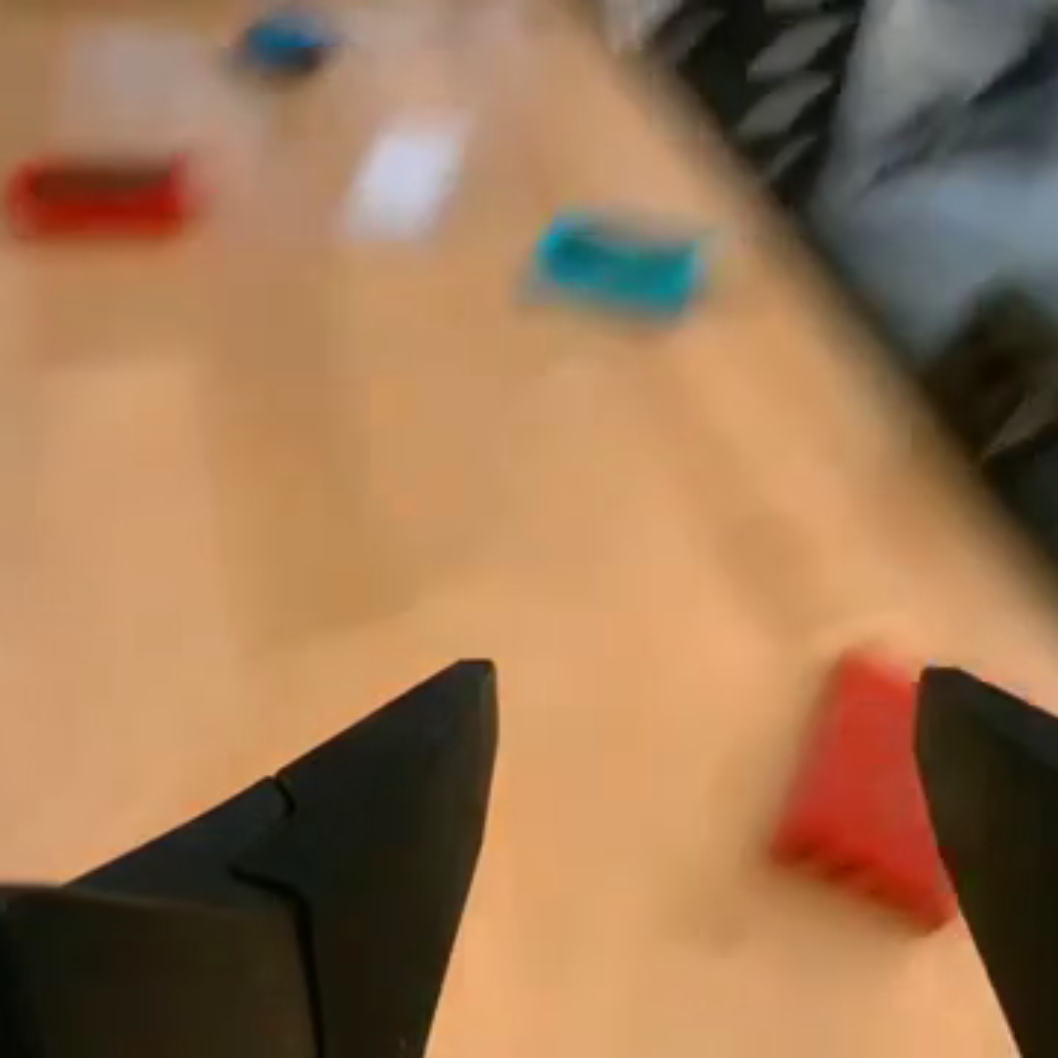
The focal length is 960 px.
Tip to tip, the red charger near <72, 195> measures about 66 mm.
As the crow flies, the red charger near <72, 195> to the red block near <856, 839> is 357 mm.
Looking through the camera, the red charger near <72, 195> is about 358 mm away.
